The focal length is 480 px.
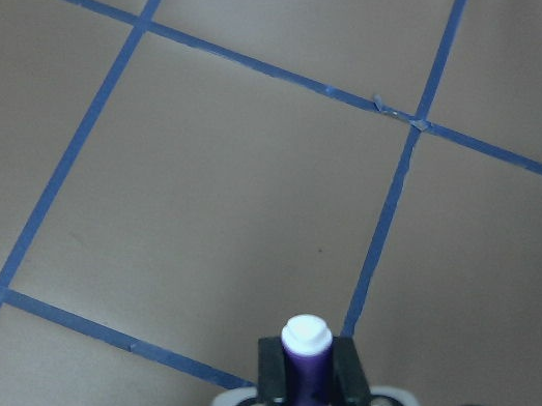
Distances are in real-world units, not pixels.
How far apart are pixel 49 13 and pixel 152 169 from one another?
165mm

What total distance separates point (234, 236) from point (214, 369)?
0.311ft

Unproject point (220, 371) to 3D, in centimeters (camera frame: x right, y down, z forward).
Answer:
(-3.5, 11.8, 33.7)

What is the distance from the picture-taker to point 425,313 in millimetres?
356

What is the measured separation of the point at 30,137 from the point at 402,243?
0.299 meters

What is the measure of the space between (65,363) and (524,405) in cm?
32.4

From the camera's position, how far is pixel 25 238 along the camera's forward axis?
0.352 meters

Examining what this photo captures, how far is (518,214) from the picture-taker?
0.380 meters

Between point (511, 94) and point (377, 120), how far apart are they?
0.119 metres

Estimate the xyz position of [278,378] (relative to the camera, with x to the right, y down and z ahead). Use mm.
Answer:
(2, 47, 128)

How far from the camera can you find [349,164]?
38.2 cm

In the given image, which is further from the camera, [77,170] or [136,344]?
[77,170]

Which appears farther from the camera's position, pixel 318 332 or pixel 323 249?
pixel 323 249

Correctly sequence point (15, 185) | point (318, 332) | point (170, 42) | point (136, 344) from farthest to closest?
point (170, 42) > point (15, 185) > point (136, 344) > point (318, 332)

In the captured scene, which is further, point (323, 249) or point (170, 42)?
point (170, 42)

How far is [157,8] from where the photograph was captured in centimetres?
40.7

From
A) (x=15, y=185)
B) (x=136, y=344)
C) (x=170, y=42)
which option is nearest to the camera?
(x=136, y=344)

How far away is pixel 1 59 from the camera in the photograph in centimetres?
38.6

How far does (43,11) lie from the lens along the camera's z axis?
1.311ft

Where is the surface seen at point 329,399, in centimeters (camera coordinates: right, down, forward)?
(1.4, 4.8, 11.8)

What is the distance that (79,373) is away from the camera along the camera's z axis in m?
0.332

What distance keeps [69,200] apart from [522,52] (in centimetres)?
39.7

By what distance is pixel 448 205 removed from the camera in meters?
0.378
